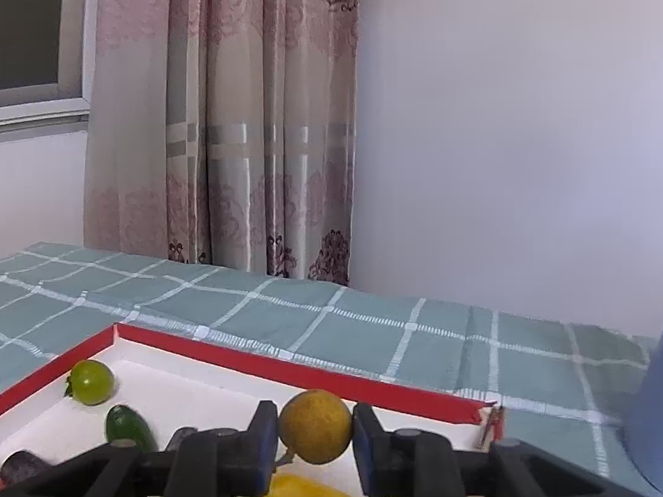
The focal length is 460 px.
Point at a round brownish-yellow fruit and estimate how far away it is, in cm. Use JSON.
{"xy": [316, 426], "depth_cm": 12.6}
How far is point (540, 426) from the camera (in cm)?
31.0
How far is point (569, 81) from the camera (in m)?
0.83
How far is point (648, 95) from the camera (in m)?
0.73
